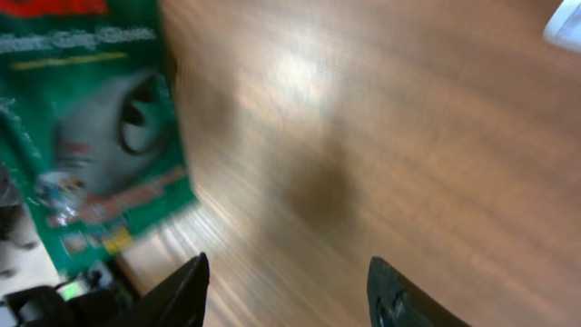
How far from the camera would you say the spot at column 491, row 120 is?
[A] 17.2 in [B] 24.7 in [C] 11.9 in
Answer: C
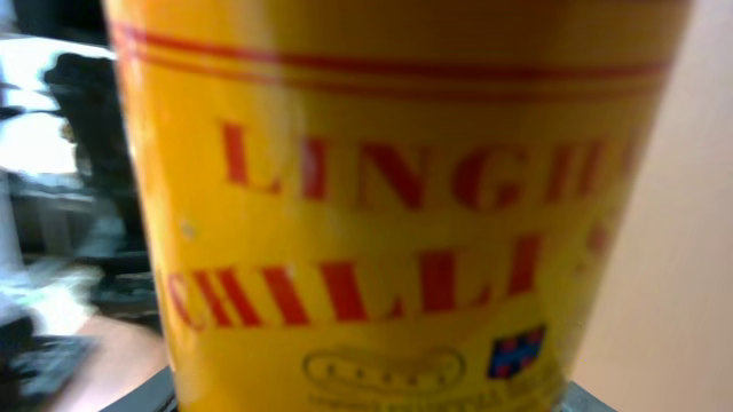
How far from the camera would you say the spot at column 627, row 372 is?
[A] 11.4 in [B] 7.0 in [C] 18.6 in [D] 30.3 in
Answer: C
